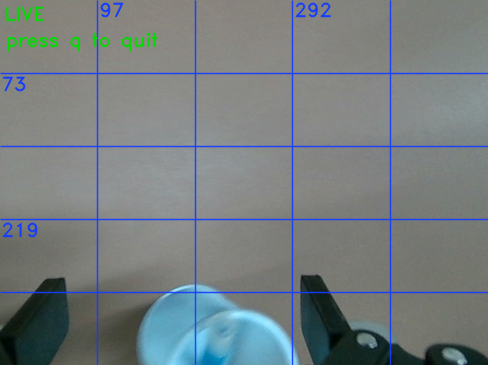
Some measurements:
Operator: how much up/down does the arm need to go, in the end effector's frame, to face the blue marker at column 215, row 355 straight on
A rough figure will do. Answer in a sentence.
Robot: That's 83 mm down, gripper frame.
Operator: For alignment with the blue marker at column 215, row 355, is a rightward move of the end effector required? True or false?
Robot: true
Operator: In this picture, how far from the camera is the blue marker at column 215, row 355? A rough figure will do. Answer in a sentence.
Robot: The depth is 243 mm.
